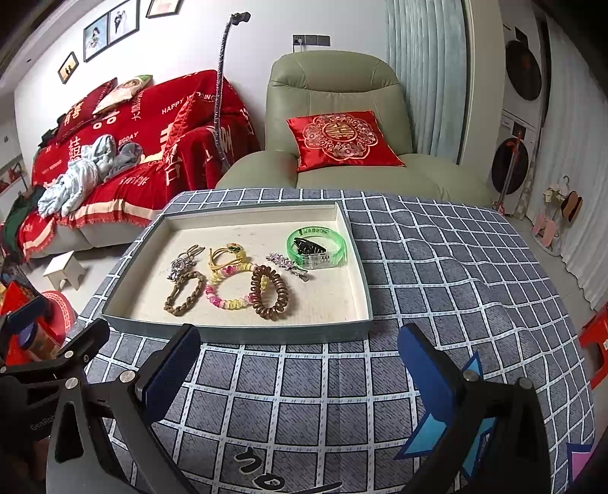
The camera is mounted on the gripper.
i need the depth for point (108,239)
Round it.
About 101 cm.

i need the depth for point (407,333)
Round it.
About 9 cm.

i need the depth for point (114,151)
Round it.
About 111 cm.

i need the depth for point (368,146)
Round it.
About 81 cm.

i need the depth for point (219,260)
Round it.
About 30 cm.

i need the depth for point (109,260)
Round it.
About 117 cm.

